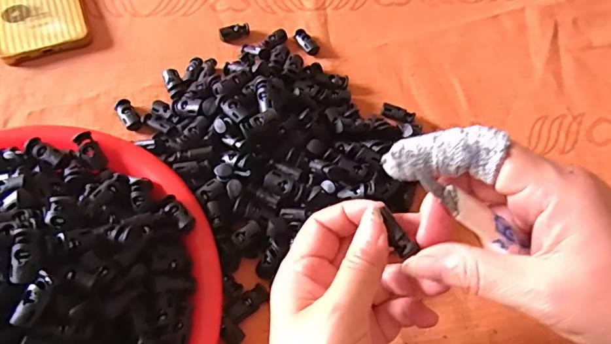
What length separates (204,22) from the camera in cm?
42.2

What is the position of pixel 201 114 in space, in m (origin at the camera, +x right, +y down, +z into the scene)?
(-0.078, -0.043, 0.340)

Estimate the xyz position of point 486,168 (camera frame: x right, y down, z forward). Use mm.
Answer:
(78, -2, 195)

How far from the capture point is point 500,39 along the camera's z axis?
426 millimetres

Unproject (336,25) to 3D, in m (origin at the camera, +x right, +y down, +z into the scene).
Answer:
(0.029, -0.138, 0.425)

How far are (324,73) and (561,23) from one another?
24.2cm

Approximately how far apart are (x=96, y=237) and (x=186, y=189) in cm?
6.6

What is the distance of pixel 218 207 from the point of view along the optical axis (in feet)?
1.004

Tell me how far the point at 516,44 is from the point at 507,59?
0.022 metres

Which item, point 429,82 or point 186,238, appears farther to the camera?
point 429,82

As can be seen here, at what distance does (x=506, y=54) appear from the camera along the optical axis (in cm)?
41.5

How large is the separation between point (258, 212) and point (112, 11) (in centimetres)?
26.1

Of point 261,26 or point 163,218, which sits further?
point 261,26

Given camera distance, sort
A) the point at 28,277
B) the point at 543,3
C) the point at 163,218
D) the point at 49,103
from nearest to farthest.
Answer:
the point at 28,277, the point at 163,218, the point at 49,103, the point at 543,3

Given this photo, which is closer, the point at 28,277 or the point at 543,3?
the point at 28,277

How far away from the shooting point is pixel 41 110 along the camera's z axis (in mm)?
363

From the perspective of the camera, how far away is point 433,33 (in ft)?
1.408

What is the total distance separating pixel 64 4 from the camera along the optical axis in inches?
16.36

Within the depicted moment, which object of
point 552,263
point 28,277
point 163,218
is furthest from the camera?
point 163,218

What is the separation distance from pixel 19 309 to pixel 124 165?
12.1 cm

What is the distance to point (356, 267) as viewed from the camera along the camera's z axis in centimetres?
21.5

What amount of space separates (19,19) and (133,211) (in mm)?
246

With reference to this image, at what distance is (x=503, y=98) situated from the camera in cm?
38.7
